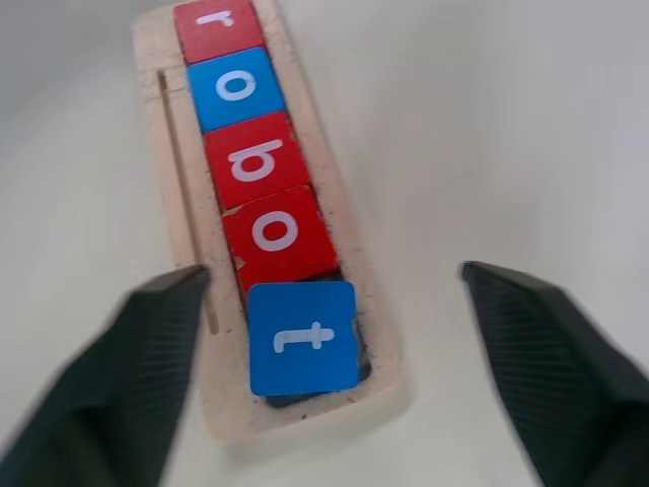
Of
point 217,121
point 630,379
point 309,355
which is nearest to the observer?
point 630,379

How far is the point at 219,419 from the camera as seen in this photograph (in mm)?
122

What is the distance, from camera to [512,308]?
80 mm

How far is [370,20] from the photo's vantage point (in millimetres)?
168

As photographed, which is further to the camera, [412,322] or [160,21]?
[160,21]

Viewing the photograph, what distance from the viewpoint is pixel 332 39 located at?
167mm

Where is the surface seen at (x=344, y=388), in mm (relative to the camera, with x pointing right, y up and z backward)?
(7, -42, -115)

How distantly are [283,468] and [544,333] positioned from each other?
0.086 m

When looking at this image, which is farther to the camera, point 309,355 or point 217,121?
point 217,121

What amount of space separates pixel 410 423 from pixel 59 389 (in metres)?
0.095

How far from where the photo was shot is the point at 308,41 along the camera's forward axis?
0.549 feet

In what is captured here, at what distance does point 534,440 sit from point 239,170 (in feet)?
0.385

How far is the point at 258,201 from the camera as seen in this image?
0.141 m

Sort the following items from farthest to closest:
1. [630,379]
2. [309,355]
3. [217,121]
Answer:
[217,121]
[309,355]
[630,379]

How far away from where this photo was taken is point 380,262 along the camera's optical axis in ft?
0.445

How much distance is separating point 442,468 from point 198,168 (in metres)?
0.128

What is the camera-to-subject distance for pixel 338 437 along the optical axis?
0.119 meters

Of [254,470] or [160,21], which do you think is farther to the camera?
[160,21]

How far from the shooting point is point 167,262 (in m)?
0.142

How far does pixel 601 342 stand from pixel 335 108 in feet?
0.398

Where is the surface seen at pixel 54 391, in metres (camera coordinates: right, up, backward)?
(-0.041, -0.023, -0.061)

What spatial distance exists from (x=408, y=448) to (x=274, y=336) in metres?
0.052

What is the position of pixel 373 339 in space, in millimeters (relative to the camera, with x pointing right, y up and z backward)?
(17, -30, -127)
